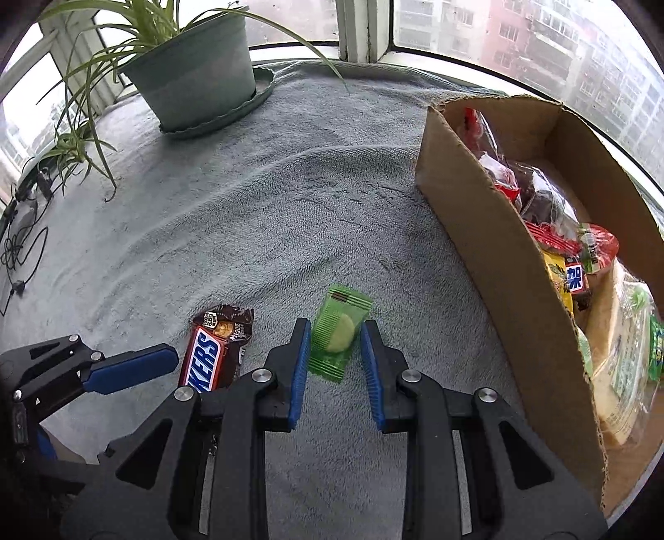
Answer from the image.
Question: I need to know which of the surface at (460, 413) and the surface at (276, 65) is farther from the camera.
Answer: surface at (276, 65)

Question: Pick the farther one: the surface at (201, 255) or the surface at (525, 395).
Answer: surface at (201, 255)

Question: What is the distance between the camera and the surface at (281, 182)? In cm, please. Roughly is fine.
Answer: 17

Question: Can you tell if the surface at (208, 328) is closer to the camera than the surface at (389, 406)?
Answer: nope

